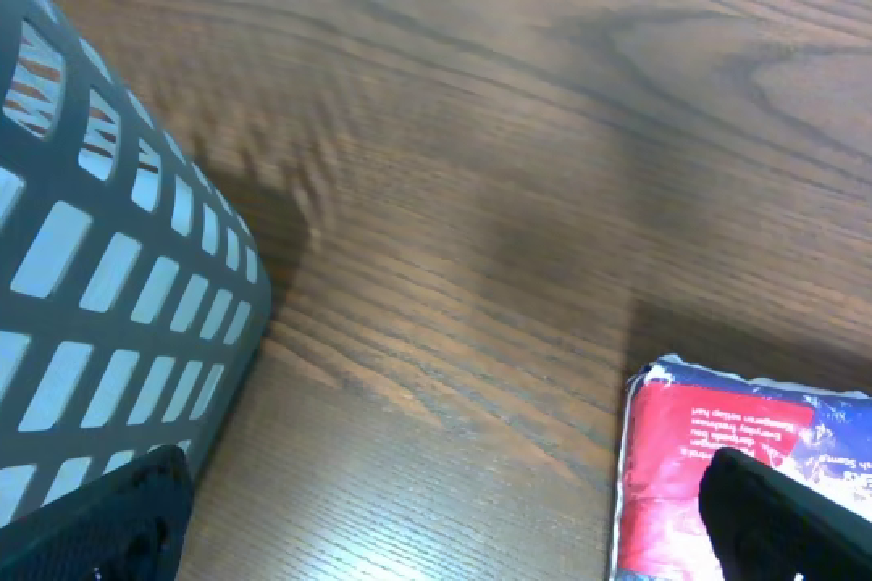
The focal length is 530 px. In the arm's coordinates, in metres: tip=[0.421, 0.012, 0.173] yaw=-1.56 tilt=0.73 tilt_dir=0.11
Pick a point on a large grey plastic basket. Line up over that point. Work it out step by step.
Large grey plastic basket: at (97, 281)
Going straight down, the gripper lands at: (471, 451)
Gap right in the image ≈ -0.102 m
Gap up in the image ≈ 0.049 m
Image right, in the arm's axes = (cos(yaw), sin(yaw)) = (cos(-1.56), sin(-1.56)) = (0.011, -1.000)
Image up, in the arm's axes = (-sin(yaw), cos(yaw)) = (1.000, 0.011)
Move = gap right × image right + gap up × image up = -0.102 × (0.011, -1.000) + 0.049 × (1.000, 0.011) = (0.048, 0.103) m
Goal = tip + move = (0.421, 0.012) + (0.048, 0.103) = (0.469, 0.115) m
Length of the move = √(0.048² + 0.103²) = 0.114 m
Lined up before moving (within 0.02 m)? 0.114 ≥ 0.02, so no
